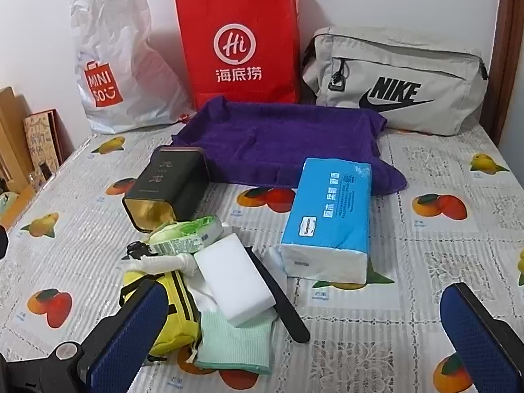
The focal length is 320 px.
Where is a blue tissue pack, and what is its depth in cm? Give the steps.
Pixel: (325, 235)
Opposite edges: (288, 217), (368, 222)
Size in pixels = √((368 − 288)² + (222 − 217)²) = 80 px
Physical size ≈ 8.5 cm
Depth = focal length × physical size / size in pixels = 320 × 8.5 / 80 = 34.0 cm
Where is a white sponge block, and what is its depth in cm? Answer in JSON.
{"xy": [241, 294], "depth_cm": 28.2}
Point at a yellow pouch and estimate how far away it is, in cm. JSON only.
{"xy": [180, 329], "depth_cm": 25.8}
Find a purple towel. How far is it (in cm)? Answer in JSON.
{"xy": [252, 143], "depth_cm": 56.3}
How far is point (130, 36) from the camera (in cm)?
49.6
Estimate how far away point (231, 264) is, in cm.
30.0
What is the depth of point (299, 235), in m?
0.323
